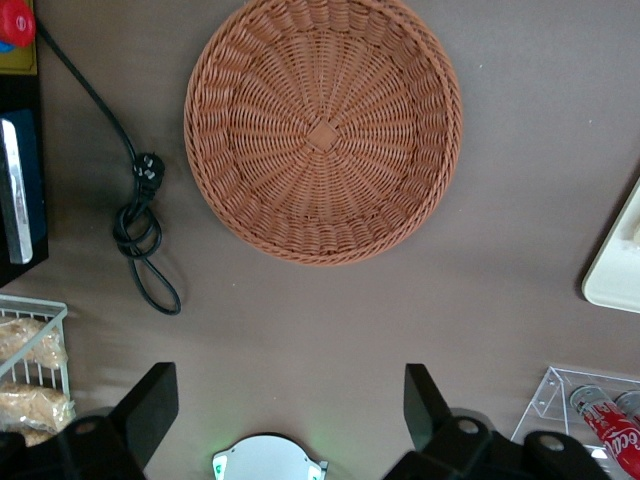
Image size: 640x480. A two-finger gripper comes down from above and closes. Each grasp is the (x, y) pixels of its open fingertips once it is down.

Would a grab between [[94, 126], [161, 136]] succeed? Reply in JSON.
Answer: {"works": false, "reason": "slips"}

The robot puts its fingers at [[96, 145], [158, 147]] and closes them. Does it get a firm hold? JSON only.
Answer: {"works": false, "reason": "slips"}

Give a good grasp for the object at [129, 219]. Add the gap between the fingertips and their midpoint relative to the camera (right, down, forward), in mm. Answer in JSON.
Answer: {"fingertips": [[110, 230], [170, 233]], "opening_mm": 79, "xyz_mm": [-239, -18, 507]}

